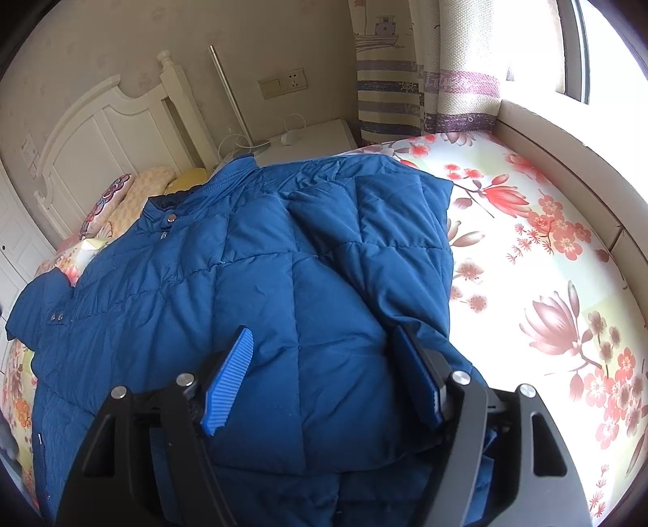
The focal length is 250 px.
Of the point at (496, 112) and the point at (329, 270), the camera is closer to the point at (329, 270).
Relative to the camera, the point at (410, 72) sits at a depth of 17.3 inches.
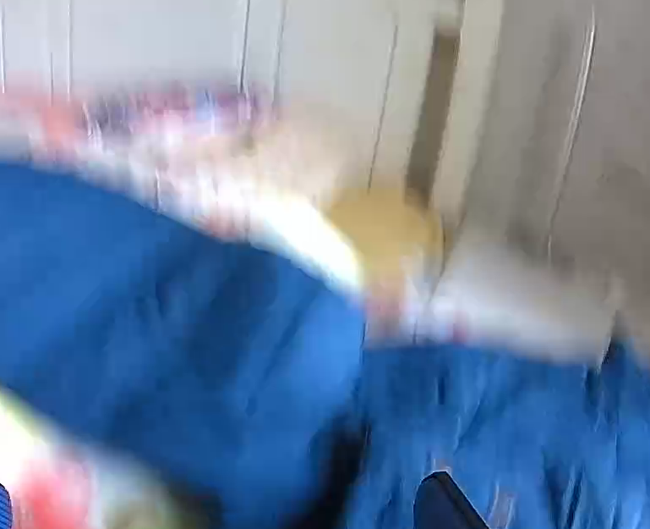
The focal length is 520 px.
Of the point at (642, 171) and the point at (71, 228), the camera is closer to the point at (71, 228).
Relative to the camera, the point at (7, 118) sits at a depth of 41.4 inches.
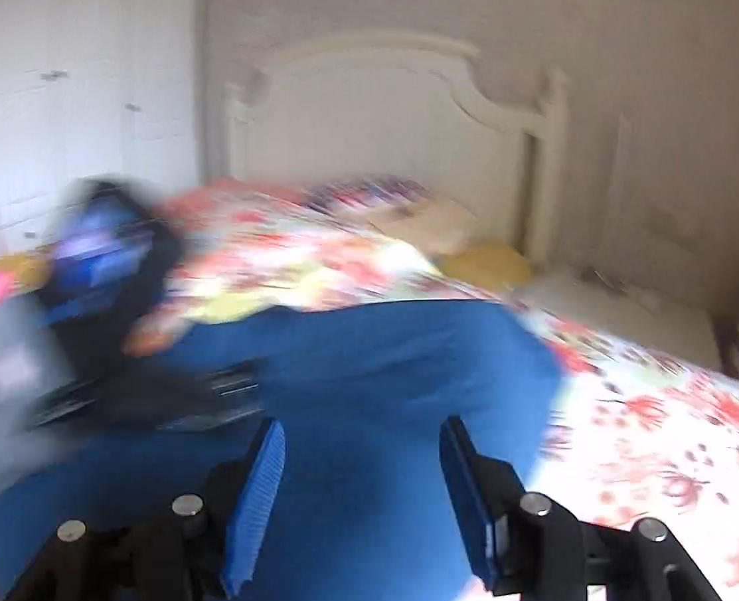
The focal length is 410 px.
Of the point at (141, 95) and the point at (664, 72), the camera is closer to the point at (664, 72).
Relative to the camera, the point at (508, 263) sits at a depth of 42.5 inches.
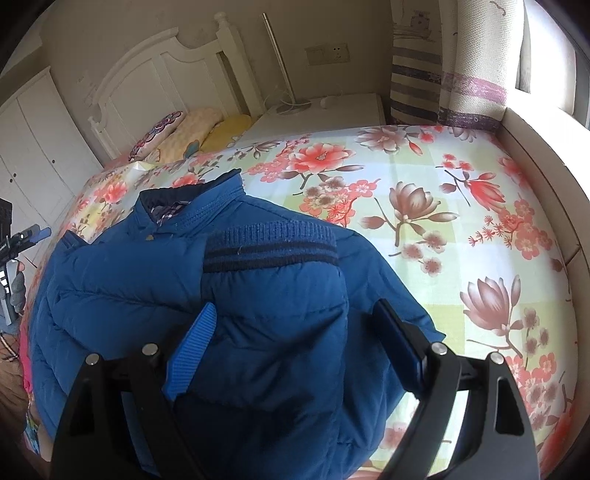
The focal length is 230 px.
Of the point at (140, 131) and the point at (252, 291), the camera is closer to the point at (252, 291).
Relative to the camera, the point at (345, 374) sits at a depth of 4.0 inches.
